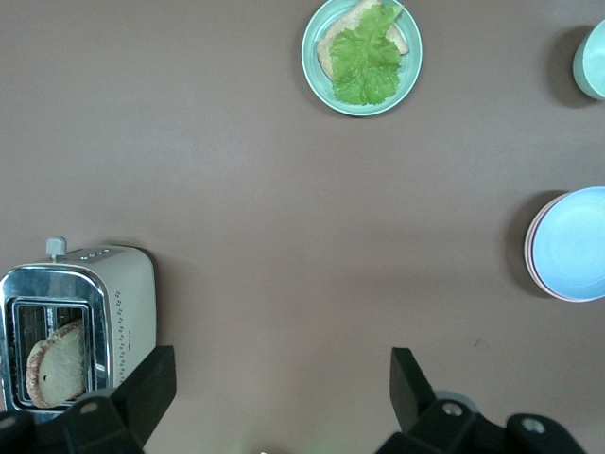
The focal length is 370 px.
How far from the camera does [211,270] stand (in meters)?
0.665

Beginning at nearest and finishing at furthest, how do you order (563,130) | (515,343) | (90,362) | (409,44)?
(90,362) → (409,44) → (563,130) → (515,343)

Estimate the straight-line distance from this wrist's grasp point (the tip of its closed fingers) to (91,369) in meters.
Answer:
0.473

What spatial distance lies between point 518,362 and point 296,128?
1.989ft

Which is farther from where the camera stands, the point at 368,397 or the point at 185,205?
the point at 368,397

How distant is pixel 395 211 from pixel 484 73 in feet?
0.911

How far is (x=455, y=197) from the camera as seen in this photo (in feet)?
2.132

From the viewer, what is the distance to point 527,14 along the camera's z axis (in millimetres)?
609

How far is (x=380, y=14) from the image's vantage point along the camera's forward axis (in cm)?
57.8

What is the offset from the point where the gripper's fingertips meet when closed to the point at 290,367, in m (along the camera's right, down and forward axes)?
(-0.018, 0.196, 0.528)

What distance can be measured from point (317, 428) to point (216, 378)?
0.220 m

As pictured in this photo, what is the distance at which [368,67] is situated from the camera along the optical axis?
0.591 meters

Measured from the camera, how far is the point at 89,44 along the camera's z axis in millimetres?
610

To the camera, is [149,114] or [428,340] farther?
[428,340]

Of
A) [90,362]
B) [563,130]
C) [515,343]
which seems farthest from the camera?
[515,343]

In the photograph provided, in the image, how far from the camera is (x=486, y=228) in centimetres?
65.8

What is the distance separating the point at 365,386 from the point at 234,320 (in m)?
0.279

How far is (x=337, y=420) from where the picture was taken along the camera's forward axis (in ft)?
2.324

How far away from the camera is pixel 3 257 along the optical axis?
0.659 meters

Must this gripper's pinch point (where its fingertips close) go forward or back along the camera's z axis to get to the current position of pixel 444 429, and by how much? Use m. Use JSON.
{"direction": "back", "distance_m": 0.069}

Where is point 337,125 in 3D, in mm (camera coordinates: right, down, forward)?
(54, -182, 631)

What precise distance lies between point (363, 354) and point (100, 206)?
0.550m

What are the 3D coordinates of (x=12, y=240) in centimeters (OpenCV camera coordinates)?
(-52.8, 1.7, 65.5)

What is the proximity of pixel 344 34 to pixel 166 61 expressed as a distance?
0.983 ft

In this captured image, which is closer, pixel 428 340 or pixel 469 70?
pixel 469 70

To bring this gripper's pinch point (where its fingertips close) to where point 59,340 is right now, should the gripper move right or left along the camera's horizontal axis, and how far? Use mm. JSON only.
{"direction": "left", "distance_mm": 314}

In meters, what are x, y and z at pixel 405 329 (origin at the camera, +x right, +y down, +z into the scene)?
(0.186, 0.184, 0.683)
